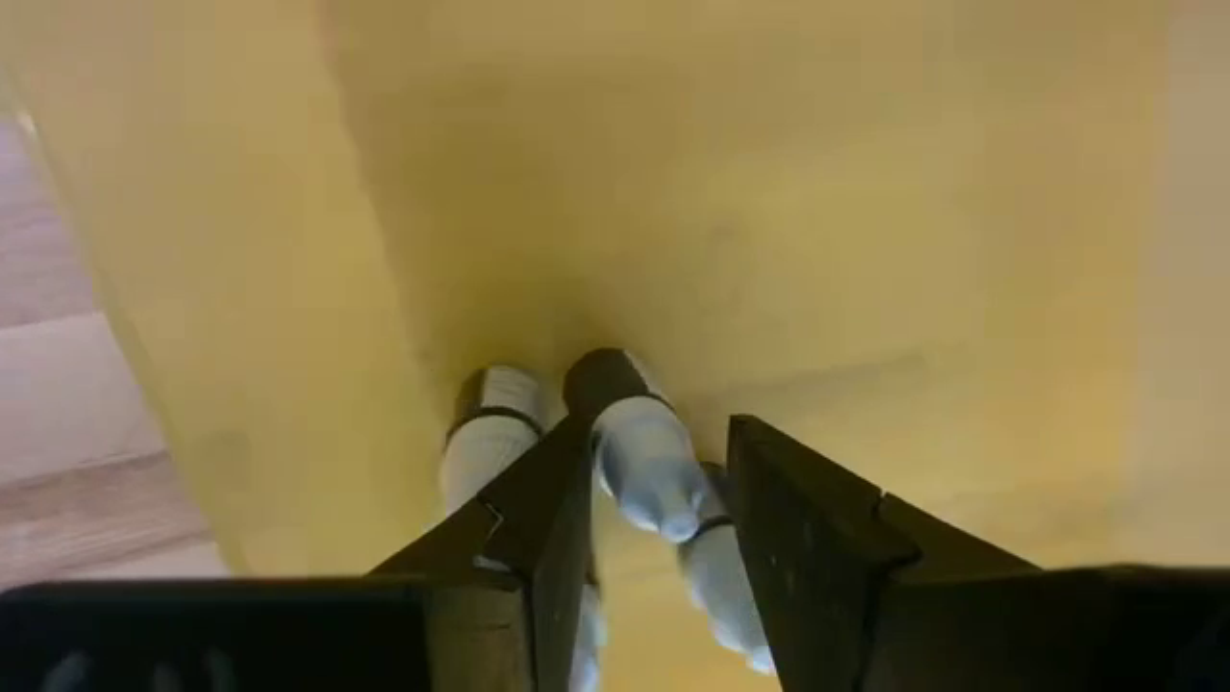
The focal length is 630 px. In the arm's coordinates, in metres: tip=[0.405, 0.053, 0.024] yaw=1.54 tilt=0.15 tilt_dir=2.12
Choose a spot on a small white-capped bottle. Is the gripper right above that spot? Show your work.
Small white-capped bottle: pixel (639, 458)
Where the gripper would land: (672, 451)
Offset right in the image ≈ -0.007 m
Offset up in the image ≈ 0.001 m
Image right, in the arm's axes = (cos(yaw), sin(yaw)) = (cos(1.54), sin(1.54)) = (0.031, 1.000)
Image up, in the arm's axes = (-sin(yaw), cos(yaw)) = (-1.000, 0.031)
Move = offset right × image right + offset up × image up = -0.007 × (0.031, 1.000) + 0.001 × (-1.000, 0.031) = (-0.001, -0.007) m
New position = tip + move = (0.405, 0.053) + (-0.001, -0.007) = (0.404, 0.046) m
Length of the move = √((-0.001)² + (-0.007)²) = 0.007 m
Lined up (within 0.02 m)? 0.007 < 0.02, so yes
